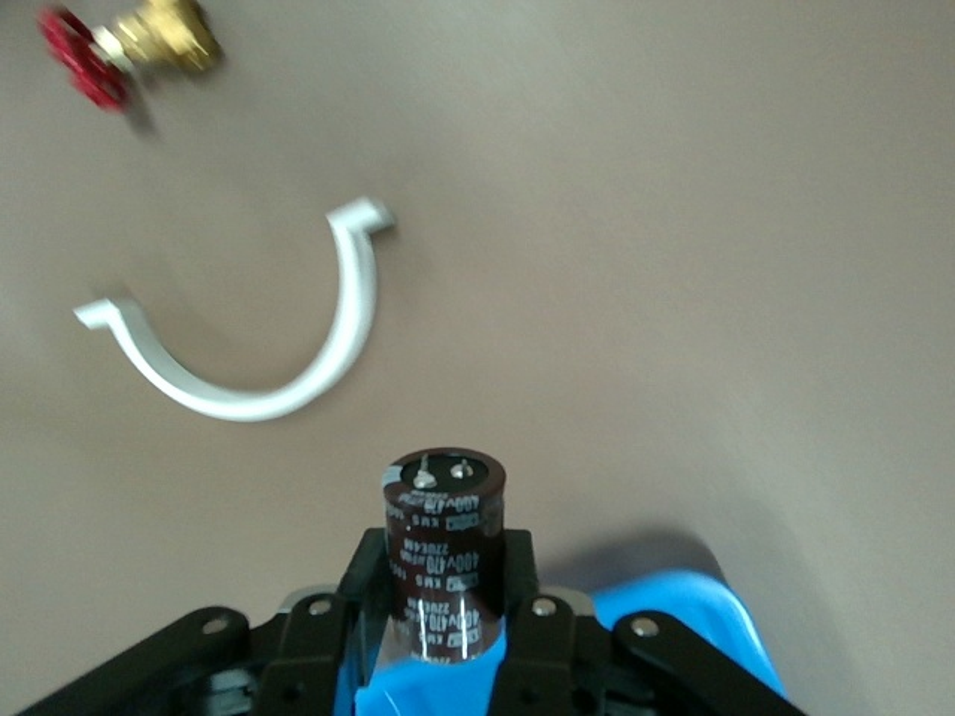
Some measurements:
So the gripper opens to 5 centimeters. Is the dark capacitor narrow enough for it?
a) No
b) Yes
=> b
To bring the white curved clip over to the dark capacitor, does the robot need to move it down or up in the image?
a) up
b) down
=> b
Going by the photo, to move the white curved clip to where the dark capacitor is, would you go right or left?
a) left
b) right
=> b
